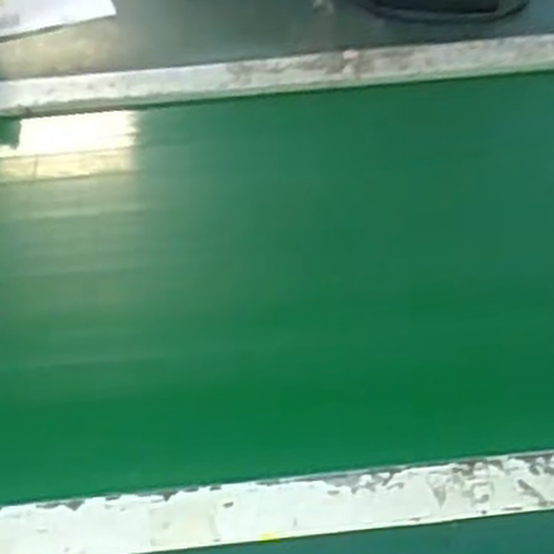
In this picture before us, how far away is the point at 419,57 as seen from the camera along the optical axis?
2.659 feet

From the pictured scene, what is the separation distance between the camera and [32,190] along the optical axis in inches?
38.19

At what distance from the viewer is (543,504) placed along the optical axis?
19.68 inches

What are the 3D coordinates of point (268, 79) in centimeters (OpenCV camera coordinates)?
(-0.7, -17.4, 80.5)

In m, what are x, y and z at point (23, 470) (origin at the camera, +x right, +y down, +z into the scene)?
(-0.309, 0.235, 1.060)

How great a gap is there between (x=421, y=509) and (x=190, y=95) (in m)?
0.461

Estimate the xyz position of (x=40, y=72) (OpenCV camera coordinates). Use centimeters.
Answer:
(-22.1, -19.1, 85.3)

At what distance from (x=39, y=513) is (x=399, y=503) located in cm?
21.2

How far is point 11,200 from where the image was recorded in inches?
38.00

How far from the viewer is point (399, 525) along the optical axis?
1.624 ft

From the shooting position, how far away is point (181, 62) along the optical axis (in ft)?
2.771

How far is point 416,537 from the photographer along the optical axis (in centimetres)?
48.5

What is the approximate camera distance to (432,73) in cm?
80.8

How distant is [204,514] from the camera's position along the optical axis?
1.655ft

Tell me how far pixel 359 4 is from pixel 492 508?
0.550 m
